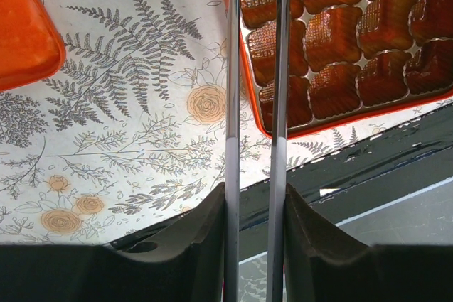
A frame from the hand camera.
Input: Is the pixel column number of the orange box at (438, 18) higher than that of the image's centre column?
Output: yes
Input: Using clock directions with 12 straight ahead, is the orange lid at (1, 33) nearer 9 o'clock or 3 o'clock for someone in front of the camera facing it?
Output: 3 o'clock
